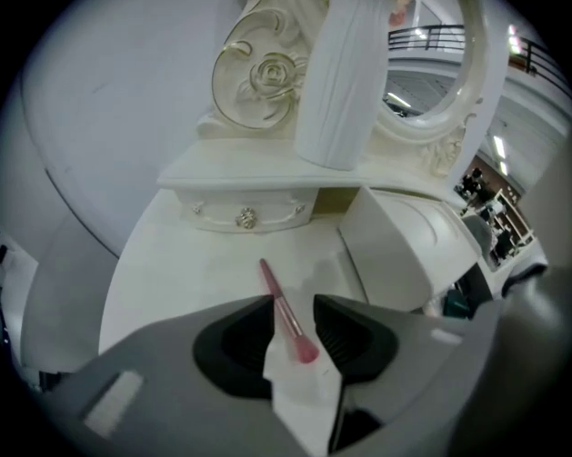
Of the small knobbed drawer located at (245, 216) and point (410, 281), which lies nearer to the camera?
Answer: point (410, 281)
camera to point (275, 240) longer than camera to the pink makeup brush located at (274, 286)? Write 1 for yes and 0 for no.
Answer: 1
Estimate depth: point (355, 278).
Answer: 158 mm
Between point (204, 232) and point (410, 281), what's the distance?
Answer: 244 mm
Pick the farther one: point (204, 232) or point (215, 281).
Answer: point (204, 232)
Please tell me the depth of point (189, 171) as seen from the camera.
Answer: 125 mm
